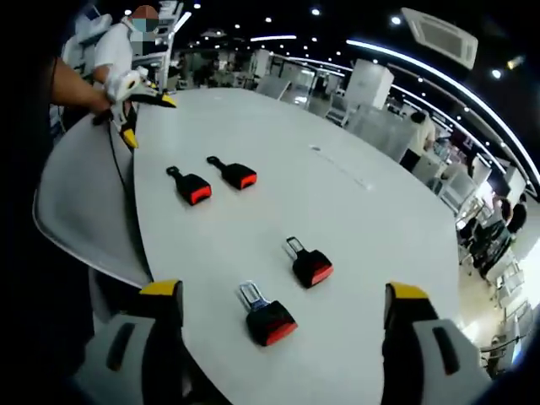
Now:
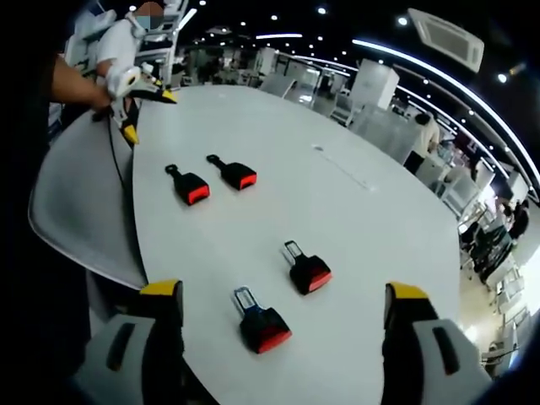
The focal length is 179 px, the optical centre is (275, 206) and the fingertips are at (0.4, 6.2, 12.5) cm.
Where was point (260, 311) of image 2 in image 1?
[265, 305]
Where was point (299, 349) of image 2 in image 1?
[305, 342]
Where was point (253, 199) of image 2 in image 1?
[254, 198]
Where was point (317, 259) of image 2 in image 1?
[318, 253]
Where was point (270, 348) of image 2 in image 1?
[277, 339]
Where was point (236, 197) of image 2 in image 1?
[237, 197]
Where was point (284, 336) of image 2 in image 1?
[290, 327]
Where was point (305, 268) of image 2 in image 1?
[307, 263]
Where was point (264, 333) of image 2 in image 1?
[270, 325]
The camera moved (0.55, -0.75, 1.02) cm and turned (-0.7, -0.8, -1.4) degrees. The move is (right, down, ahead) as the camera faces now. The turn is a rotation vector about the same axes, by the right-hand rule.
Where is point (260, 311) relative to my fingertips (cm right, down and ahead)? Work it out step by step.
Match in image 1: (265, 305)
Lens distortion: too large to triangulate
Depth ≈ 18.8 cm
Right of the camera ≈ -1.9 cm
Down from the camera ≈ 12.6 cm
From the fingertips = (right, down, depth) - fingertips = (-1.9, 12.6, 18.8) - (0.4, 6.2, 12.5) = (-2.3, 6.4, 6.3) cm
Is that point where the fingertips would close? no
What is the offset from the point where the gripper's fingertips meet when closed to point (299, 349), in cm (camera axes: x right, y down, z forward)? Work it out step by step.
Match in image 1: (305, 342)
Lens distortion: too large to triangulate
Depth ≈ 17.0 cm
Right of the camera ≈ 3.0 cm
Down from the camera ≈ 17.9 cm
From the fingertips = (right, down, depth) - fingertips = (3.0, 17.9, 17.0) - (0.4, 6.2, 12.5) = (2.6, 11.7, 4.5) cm
Is that point where the fingertips would close? no
